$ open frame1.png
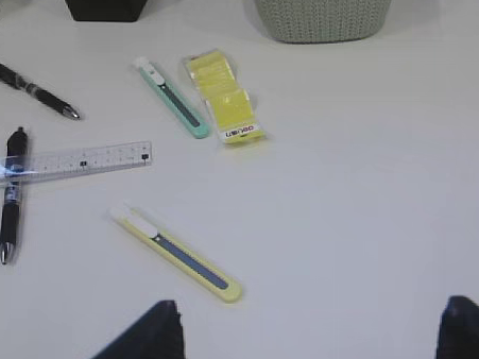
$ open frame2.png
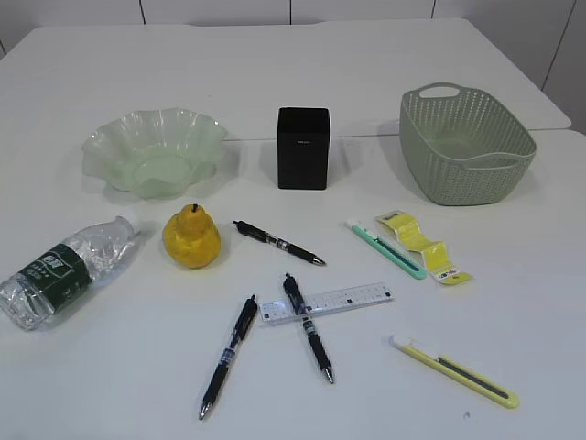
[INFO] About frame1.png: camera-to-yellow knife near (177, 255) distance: 380 mm
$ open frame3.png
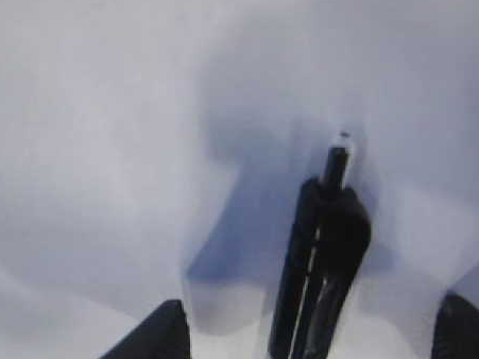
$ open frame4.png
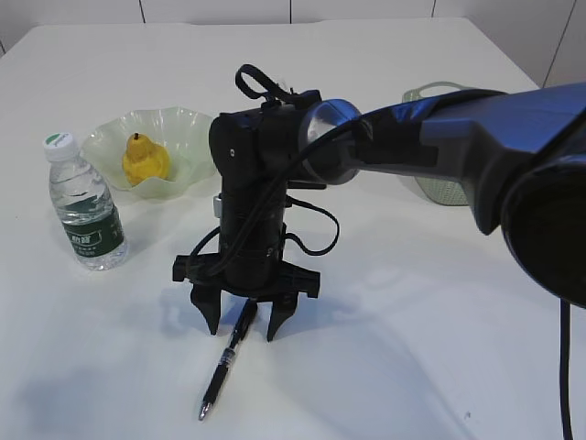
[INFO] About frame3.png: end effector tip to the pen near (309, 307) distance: 10 mm
